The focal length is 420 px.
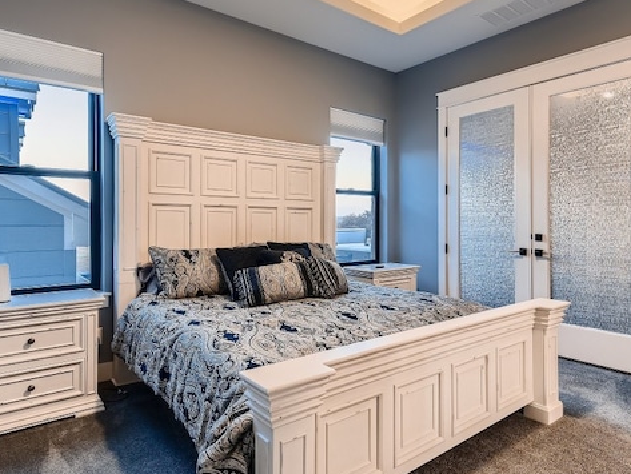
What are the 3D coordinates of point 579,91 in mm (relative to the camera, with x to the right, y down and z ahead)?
(2157, -1187, 3282)

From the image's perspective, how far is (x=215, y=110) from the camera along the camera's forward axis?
11.5ft

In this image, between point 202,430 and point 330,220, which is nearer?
point 202,430

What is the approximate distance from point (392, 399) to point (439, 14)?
3197mm

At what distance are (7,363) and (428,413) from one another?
7.35 ft

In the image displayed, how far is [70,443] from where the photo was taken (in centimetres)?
221

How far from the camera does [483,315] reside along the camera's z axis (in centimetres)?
204

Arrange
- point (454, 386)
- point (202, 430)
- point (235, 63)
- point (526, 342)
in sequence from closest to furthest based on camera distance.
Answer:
point (202, 430)
point (454, 386)
point (526, 342)
point (235, 63)

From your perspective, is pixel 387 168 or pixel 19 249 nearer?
pixel 19 249

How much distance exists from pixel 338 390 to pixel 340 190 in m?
3.21

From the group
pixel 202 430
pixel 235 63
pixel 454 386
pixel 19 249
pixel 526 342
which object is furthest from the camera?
pixel 235 63

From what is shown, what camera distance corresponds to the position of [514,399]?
2.25 meters

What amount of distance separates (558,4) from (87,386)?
441 cm

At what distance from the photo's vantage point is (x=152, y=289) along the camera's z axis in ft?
9.52

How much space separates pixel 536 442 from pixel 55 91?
3.72 meters

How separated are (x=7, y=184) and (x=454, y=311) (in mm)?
2965

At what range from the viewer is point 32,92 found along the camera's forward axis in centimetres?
289

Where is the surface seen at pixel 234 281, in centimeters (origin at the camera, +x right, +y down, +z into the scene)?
(-52, 28, 268)

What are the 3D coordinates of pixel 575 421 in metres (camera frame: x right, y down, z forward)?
(1.49, 1.05, 2.36)

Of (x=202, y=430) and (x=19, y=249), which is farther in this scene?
(x=19, y=249)

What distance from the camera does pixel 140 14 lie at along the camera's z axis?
313 centimetres

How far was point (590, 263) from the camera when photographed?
3.27m

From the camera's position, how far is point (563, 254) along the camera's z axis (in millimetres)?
3427
